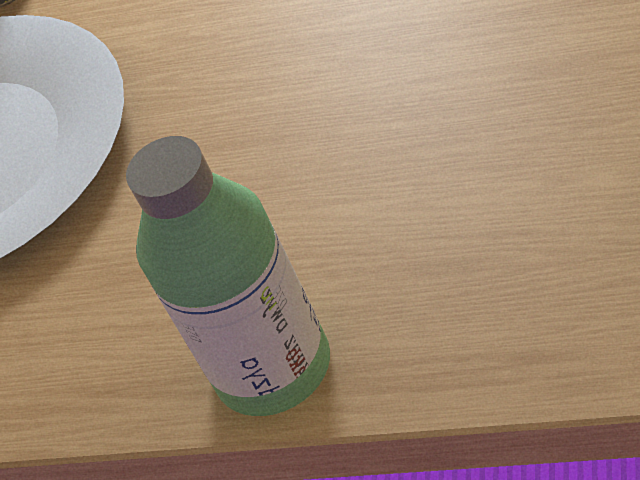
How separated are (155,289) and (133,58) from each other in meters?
0.254

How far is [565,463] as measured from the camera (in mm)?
1356

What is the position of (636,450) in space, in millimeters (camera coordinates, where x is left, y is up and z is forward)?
(-127, -84, 636)

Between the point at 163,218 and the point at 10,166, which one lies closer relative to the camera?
the point at 163,218

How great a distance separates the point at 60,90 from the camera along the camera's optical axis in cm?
83.4

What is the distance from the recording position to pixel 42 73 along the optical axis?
84.6 cm

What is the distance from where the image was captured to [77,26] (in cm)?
85.1

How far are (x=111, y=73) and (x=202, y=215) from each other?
0.245 m

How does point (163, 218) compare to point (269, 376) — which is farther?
point (269, 376)

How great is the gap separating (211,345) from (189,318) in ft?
0.059

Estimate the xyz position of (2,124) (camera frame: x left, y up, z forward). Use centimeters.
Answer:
(16.7, 6.1, 83.5)

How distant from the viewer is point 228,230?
1.972ft

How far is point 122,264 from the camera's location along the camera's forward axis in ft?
2.465

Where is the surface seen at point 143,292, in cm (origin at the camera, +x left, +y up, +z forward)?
(8.2, -2.4, 73.6)

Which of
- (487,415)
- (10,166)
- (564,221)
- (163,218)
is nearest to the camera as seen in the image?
(163,218)

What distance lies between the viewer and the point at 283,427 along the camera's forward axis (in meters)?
0.665

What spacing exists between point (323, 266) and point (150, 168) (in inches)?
5.63

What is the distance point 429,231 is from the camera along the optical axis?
27.94 inches

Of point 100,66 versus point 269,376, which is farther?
point 100,66

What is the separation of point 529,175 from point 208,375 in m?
0.172

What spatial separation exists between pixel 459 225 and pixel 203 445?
0.149m

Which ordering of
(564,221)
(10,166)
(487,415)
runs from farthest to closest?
(10,166), (564,221), (487,415)

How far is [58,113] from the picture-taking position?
2.713 feet
